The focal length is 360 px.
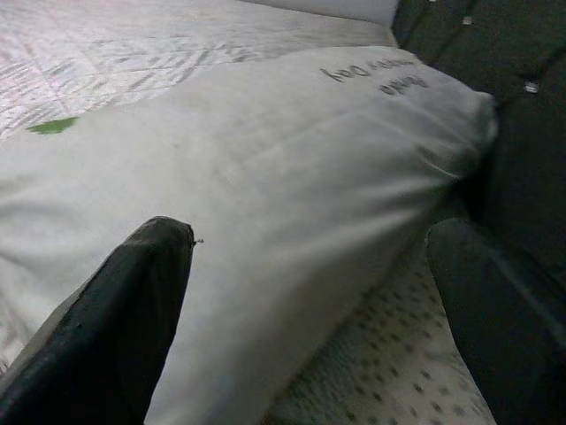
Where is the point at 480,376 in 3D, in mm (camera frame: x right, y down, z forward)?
(42, 36, 78)

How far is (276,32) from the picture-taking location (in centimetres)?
99.7

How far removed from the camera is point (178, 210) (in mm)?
212

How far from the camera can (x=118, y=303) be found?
6.1 centimetres

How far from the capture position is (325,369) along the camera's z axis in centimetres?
29.0

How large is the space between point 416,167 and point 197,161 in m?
0.188

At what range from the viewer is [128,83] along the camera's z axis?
66.1cm

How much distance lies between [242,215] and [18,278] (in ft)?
0.485

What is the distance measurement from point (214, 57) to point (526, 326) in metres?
0.848

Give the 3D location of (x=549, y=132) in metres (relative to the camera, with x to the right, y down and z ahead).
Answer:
(0.261, -0.074, 0.357)

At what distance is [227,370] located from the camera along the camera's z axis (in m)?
0.170

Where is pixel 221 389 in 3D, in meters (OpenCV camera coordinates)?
(-0.029, 0.084, 0.168)

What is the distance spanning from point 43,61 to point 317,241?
728mm

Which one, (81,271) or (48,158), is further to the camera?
(48,158)

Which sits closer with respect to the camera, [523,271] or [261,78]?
[523,271]

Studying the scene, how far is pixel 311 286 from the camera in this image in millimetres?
207

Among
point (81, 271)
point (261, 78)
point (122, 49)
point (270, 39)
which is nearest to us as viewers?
point (81, 271)

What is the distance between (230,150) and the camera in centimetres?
25.3

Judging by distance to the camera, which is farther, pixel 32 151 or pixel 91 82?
pixel 91 82

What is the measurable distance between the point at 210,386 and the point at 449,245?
0.420ft

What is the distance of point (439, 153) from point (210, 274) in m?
0.260

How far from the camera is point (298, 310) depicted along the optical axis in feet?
0.650

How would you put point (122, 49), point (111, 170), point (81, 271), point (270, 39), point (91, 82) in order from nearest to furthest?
1. point (81, 271)
2. point (111, 170)
3. point (91, 82)
4. point (122, 49)
5. point (270, 39)
